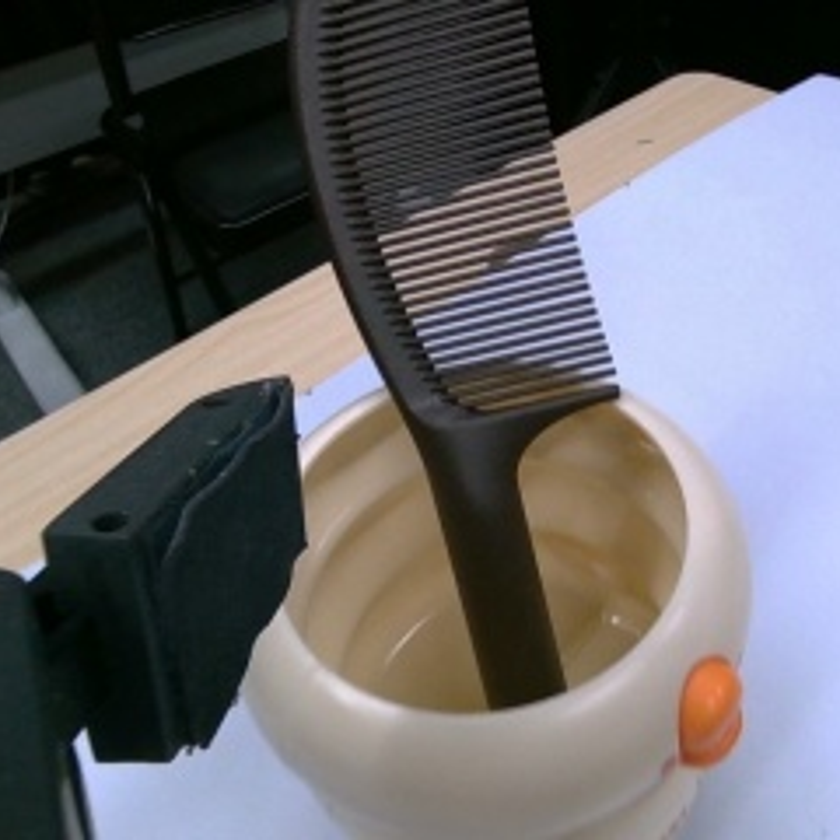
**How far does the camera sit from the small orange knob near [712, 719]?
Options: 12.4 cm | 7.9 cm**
12.4 cm

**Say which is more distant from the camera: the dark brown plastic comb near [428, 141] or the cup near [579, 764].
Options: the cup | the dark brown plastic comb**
the dark brown plastic comb

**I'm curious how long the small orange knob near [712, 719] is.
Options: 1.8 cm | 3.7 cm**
1.8 cm

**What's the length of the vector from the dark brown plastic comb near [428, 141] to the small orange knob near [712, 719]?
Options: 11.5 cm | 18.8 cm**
11.5 cm

